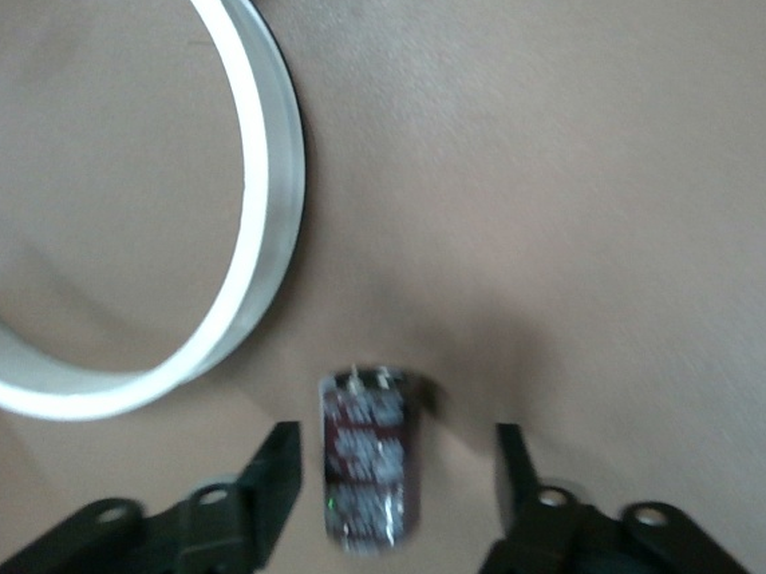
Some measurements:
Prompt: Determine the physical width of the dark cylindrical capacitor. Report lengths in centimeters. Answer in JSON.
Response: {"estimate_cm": 3}

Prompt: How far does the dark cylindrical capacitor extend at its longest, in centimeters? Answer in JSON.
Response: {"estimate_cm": 5}

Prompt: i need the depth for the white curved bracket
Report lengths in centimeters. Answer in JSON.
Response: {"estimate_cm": 18}

